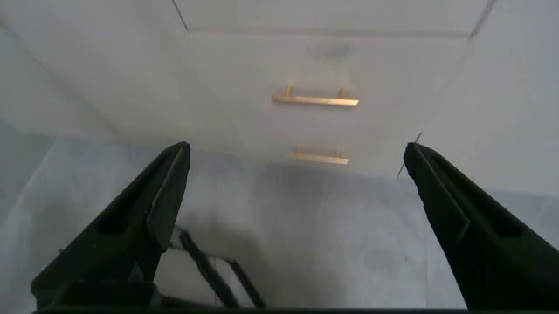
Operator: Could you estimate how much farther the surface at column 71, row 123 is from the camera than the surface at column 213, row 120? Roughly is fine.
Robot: 23cm
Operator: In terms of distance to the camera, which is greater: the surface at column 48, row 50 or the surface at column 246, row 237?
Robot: the surface at column 246, row 237
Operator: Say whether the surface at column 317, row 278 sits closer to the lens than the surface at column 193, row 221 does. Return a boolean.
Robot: true
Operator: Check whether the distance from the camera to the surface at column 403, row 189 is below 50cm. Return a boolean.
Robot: false
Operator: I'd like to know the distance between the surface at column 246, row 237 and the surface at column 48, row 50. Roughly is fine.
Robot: 60cm
